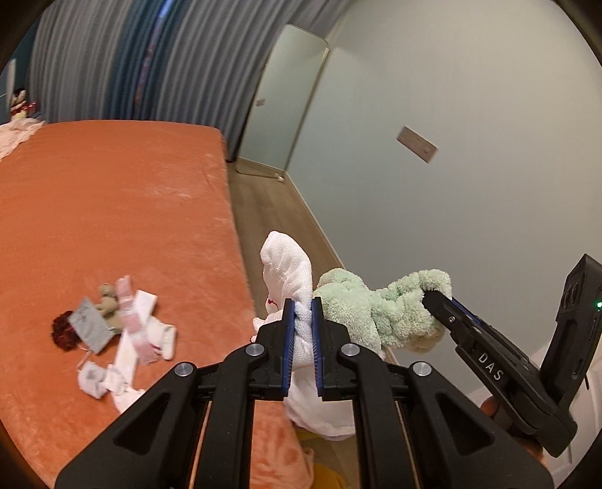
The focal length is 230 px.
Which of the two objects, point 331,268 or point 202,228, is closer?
point 202,228

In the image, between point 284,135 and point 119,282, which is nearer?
point 119,282

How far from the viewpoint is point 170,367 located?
1.124ft

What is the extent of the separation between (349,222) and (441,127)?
803 mm

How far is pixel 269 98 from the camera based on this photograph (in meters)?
1.73

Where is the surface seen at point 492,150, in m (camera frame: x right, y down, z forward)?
(0.789, -0.389, 0.658)

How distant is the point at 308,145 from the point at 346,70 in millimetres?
737

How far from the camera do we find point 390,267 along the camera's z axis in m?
1.16

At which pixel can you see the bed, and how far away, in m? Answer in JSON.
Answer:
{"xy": [112, 195], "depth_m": 0.572}

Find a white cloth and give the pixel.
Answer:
[287,263]

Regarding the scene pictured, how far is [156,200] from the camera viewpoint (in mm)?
643

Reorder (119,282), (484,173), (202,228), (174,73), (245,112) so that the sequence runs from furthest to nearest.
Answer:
(245,112), (174,73), (484,173), (202,228), (119,282)

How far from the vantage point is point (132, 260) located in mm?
464

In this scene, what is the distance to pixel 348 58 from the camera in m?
1.40

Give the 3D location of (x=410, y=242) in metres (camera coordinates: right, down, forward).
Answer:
(0.537, -0.011, 1.054)

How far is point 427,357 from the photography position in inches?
35.49

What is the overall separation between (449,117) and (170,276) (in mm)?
1256

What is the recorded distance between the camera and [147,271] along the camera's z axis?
1.527 feet

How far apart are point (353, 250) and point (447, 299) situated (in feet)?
4.12
